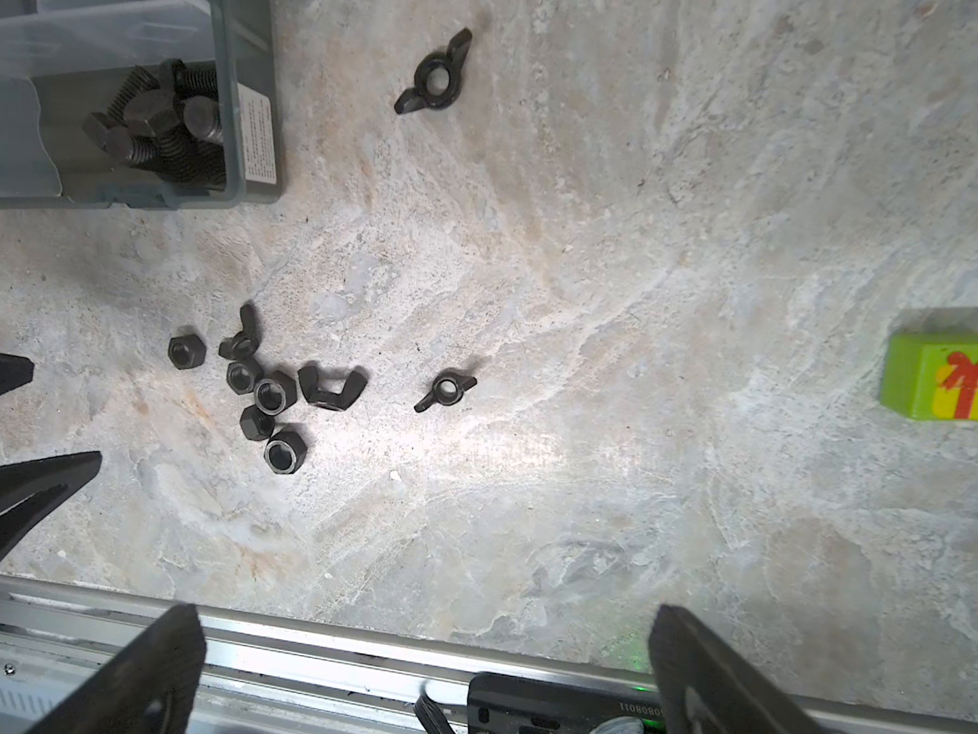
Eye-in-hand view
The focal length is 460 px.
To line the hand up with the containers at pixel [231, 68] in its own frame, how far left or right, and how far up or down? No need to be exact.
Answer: 8 cm to the left, 10 cm up
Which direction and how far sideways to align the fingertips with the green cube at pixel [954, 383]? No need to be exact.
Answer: 20 cm to the right
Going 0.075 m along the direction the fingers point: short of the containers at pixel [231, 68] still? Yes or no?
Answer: yes
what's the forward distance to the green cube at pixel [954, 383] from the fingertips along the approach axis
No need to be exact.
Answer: 9 cm
